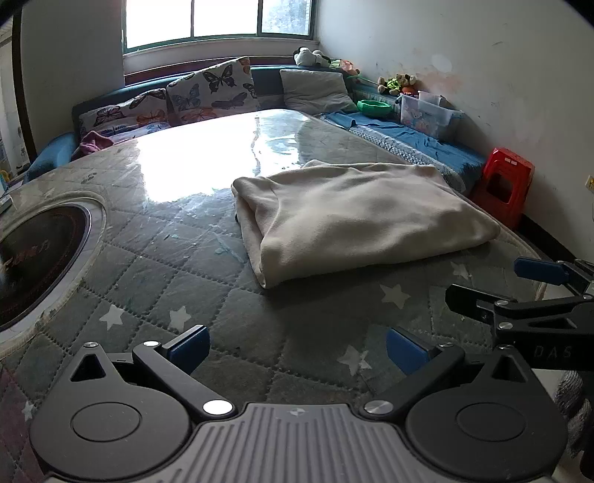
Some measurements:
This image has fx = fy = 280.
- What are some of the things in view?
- A folded cream cloth on a covered table, a sofa with cushions, a red stool, a clear plastic bin, some soft toys and a black gripper are in view.
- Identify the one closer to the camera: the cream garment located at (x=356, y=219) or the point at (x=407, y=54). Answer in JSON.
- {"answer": "cream garment located at (x=356, y=219)"}
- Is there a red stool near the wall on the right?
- Yes, a red stool stands near the wall on the right.
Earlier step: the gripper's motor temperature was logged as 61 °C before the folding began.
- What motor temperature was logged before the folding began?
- The logged motor temperature was 61 °C.
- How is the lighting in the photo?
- Bright daylight comes through the window and makes a strong glare on the table, while the nearer part of the scene is fairly dim.
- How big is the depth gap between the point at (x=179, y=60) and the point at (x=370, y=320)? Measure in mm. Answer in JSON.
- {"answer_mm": 1633}
